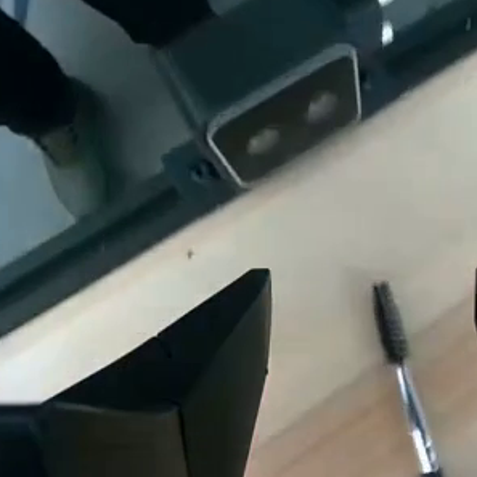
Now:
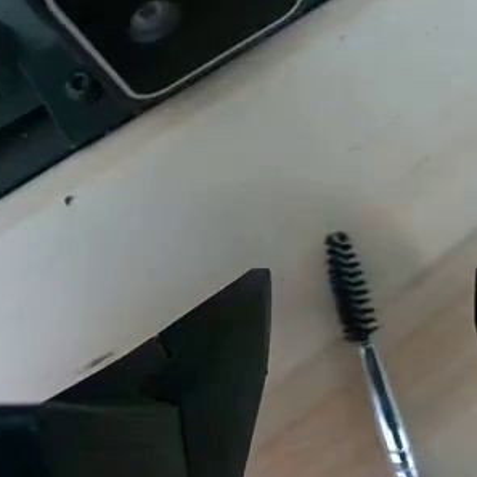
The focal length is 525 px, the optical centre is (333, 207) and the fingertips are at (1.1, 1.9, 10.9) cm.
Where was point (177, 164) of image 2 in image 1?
[266, 229]
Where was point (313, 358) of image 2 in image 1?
[359, 379]
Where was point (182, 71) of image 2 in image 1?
[274, 164]
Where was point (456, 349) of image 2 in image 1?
[472, 372]
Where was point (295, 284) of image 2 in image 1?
[349, 323]
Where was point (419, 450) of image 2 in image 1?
[441, 446]
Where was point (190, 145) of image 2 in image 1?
[276, 215]
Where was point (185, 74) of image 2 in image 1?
[276, 166]
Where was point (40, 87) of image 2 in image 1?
[173, 173]
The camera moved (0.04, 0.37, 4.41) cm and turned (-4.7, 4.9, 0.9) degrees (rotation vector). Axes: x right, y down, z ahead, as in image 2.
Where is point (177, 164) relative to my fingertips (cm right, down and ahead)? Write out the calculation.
In image 1: (266, 229)
Lens distortion: small
Without the rotation = (266, 229) rotated by (4.7, -4.9, -0.9) degrees = (220, 187)
Disparity in x = 220 - 177 = 43 px
Pixels from centre = 220 - 333 = -113 px
Depth = (focal length * move right - pixels from centre * move ahead) / disparity = (525 * 0.04 - (-113) * 4.41) / 43 = (21 - (-498.33)) / 43 = 519.33 / 43 = 12.1 cm
Right of the camera = (x - centre x) * depth / focal length = (177 - 333) * 12.1 / 525 = -3.6 cm
Down from the camera = (y - centre y) * depth / focal length = (164 - 207) * 12.1 / 525 = -1.0 cm
From the fingertips = (right, down, depth) - fingertips = (-3.6, -1.0, 12.1) - (1.1, 1.9, 10.9) = (-4.7, -2.9, 1.2) cm
Between the fingers? no
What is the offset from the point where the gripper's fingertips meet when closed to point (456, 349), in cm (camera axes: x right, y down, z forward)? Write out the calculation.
In image 1: (472, 372)
Lens distortion: small
Without the rotation = (472, 372) rotated by (4.7, -4.9, -0.9) degrees = (425, 321)
Disparity in x = 425 - 456 = -31 px
Pixels from centre = 425 - 333 = 92 px
Depth = (focal length * move right - pixels from centre * move ahead) / disparity = (525 * 0.04 - 92 * 4.41) / (-31) = (21 - 405.72) / (-31) = -384.72 / (-31) = 12.4 cm
Right of the camera = (x - centre x) * depth / focal length = (456 - 333) * 12.4 / 525 = 2.9 cm
Down from the camera = (y - centre y) * depth / focal length = (349 - 207) * 12.4 / 525 = 3.4 cm
From the fingertips = (right, down, depth) - fingertips = (2.9, 3.4, 12.4) - (1.1, 1.9, 10.9) = (1.8, 1.5, 1.5) cm
Between the fingers? no
